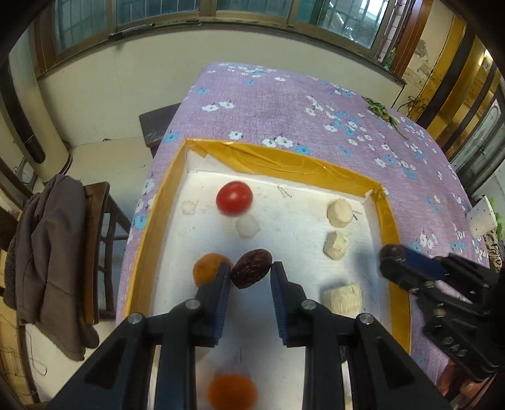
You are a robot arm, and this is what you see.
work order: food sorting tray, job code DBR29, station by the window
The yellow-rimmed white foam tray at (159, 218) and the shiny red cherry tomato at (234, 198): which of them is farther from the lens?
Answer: the shiny red cherry tomato
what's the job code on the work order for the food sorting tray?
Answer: DBR29
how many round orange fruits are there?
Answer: two
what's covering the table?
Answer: a purple cloth with flowers
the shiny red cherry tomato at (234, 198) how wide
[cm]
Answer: 3.2 centimetres
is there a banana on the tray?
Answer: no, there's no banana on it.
